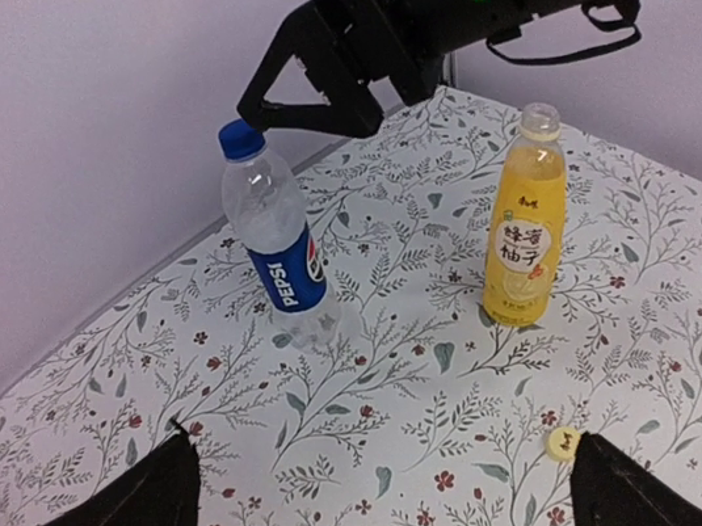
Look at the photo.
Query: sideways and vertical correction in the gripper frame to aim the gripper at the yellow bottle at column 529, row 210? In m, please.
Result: It's 0.107 meters to the right and 0.033 meters down in the gripper's frame.
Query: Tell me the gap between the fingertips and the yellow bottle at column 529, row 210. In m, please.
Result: About 0.263 meters from the yellow bottle at column 529, row 210.
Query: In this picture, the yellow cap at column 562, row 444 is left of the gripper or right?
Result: The answer is right.
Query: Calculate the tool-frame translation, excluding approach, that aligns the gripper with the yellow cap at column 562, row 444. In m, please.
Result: Aligning the claw with the yellow cap at column 562, row 444 in the gripper frame takes 0.145 meters to the right and 0.203 meters down.
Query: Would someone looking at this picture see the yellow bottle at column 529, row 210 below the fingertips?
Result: No.
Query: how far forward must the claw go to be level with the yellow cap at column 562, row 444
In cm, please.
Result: That'd be 15.6 centimeters.
